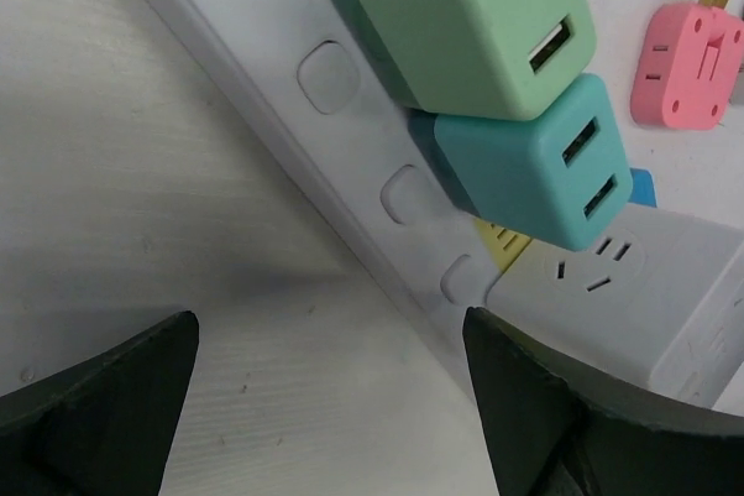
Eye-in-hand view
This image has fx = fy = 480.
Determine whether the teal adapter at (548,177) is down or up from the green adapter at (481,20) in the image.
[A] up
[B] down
B
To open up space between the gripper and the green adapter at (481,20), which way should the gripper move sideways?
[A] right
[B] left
B
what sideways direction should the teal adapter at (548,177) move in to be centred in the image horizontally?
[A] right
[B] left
B
